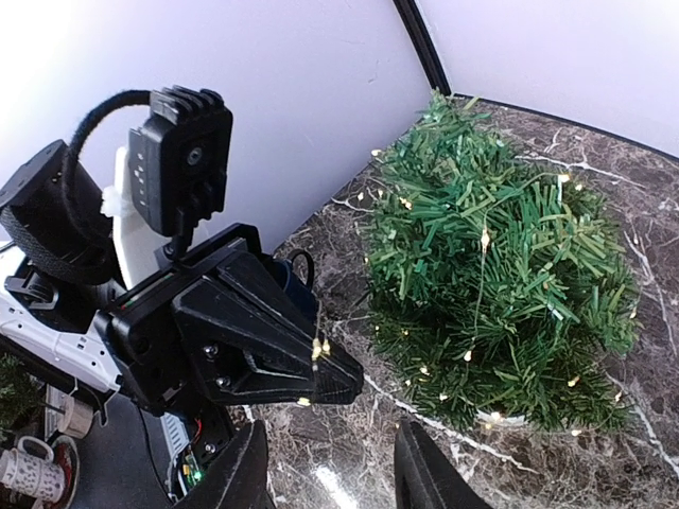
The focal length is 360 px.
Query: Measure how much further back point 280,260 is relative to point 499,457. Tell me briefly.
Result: That's about 8.0 inches.
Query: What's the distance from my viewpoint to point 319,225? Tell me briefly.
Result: Point 319,225 sits about 25.1 inches away.
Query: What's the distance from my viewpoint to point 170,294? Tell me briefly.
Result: About 5.7 inches from the camera.
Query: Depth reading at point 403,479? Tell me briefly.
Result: 3.4 inches or so.
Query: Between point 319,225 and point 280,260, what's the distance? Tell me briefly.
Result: About 6.5 inches apart.
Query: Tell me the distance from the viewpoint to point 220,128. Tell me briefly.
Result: Maybe 4.9 inches.
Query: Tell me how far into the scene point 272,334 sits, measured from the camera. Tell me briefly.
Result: I'd say 5.5 inches.
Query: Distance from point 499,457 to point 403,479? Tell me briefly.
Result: Straight line: 11.1 inches.
